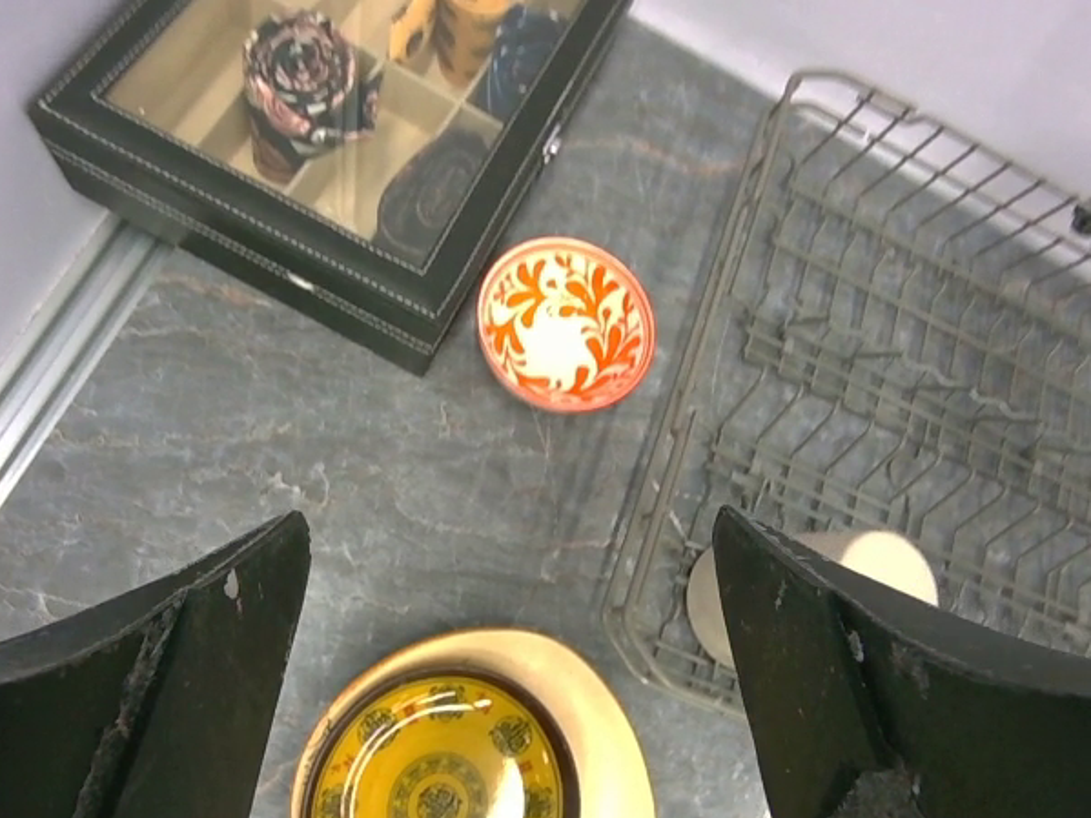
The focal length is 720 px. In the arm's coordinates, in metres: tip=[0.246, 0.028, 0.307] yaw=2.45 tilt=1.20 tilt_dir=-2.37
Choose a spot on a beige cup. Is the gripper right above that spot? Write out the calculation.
Beige cup: at (886, 556)
Going straight down, the gripper lands at: (394, 617)
Gap right in the picture ≈ 0.229 m
Gap up in the picture ≈ 0.021 m
Picture right, in the arm's axes = (cos(yaw), sin(yaw)) = (cos(2.45), sin(2.45)) = (-0.770, 0.638)
Picture up, in the arm's axes = (-sin(yaw), cos(yaw)) = (-0.638, -0.770)
Move = gap right × picture right + gap up × picture up = 0.229 × (-0.770, 0.638) + 0.021 × (-0.638, -0.770) = (-0.190, 0.130) m
New position = tip + move = (0.246, 0.028) + (-0.190, 0.130) = (0.056, 0.158) m
Distance to move = √((-0.190)² + 0.130²) = 0.230 m
Lined up (within 0.02 m)? 0.230 ≥ 0.02, so no
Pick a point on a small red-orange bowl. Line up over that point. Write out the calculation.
Small red-orange bowl: at (567, 328)
Going straight down, the gripper lands at: (394, 617)
Gap right in the picture ≈ 0.107 m
Gap up in the picture ≈ 0.190 m
Picture right, in the arm's axes = (cos(yaw), sin(yaw)) = (cos(2.45), sin(2.45)) = (-0.770, 0.638)
Picture up, in the arm's axes = (-sin(yaw), cos(yaw)) = (-0.638, -0.770)
Move = gap right × picture right + gap up × picture up = 0.107 × (-0.770, 0.638) + 0.190 × (-0.638, -0.770) = (-0.204, -0.078) m
New position = tip + move = (0.246, 0.028) + (-0.204, -0.078) = (0.042, -0.050) m
Distance to move = √((-0.204)² + (-0.078)²) = 0.218 m
Lined up to begin with (within 0.02 m)? 0.218 ≥ 0.02, so no
